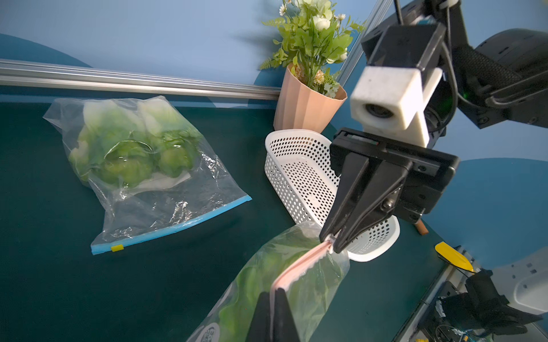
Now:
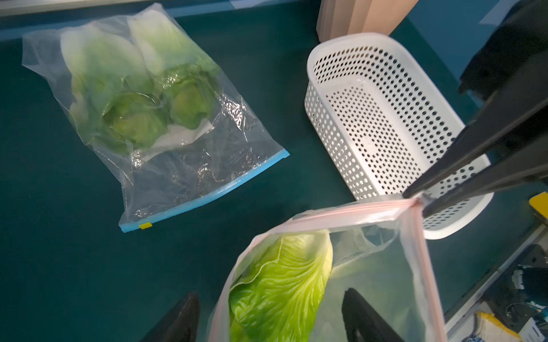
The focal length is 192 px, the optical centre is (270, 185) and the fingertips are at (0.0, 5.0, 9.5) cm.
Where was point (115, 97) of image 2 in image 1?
[121, 142]
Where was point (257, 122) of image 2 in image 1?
[227, 174]
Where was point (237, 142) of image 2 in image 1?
[210, 187]
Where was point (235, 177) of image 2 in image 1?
[206, 212]
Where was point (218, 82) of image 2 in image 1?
[201, 145]
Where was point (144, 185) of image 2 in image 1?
[125, 213]
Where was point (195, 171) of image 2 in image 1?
[172, 205]
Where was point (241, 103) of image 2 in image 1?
[216, 160]
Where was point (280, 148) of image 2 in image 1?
[245, 194]
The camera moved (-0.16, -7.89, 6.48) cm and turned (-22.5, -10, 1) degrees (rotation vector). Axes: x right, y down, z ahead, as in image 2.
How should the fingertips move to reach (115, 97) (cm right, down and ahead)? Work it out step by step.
Match in image 1: (121, 142)
Lens distortion: small
Without the rotation = (121, 142) rotated by (22.5, 10, -1) degrees = (148, 64)
Parallax in x = 148 - 115 = 33 px
Pixels from centre = 148 - 270 = -122 px
Depth = (focal length * move right - pixels from centre * move ahead) / parallax = (192 * (-0.16) - (-122) * 6.48) / 33 = (-30.72 - (-790.56)) / 33 = 759.84 / 33 = 23.0 cm
Right of the camera: about -18.6 cm
Down from the camera: about -10.0 cm
Offset = (right, down, depth) - fingertips = (-18.6, -10.0, 23.0) - (0.0, 5.0, 9.5) = (-18.6, -15.0, 13.5) cm
If I closed now, would that point be between the fingertips? no
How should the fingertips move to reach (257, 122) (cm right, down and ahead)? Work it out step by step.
Match in image 1: (227, 174)
Lens distortion: small, but non-square pixels can throw off triangulation
Depth by eye: about 30.0 cm
Right of the camera: about -2.1 cm
Down from the camera: about -9.4 cm
Offset = (right, down, depth) - fingertips = (-2.1, -9.4, 30.0) - (0.0, 5.0, 9.5) = (-2.1, -14.4, 20.5) cm
If I closed now, would that point be between the fingertips? no
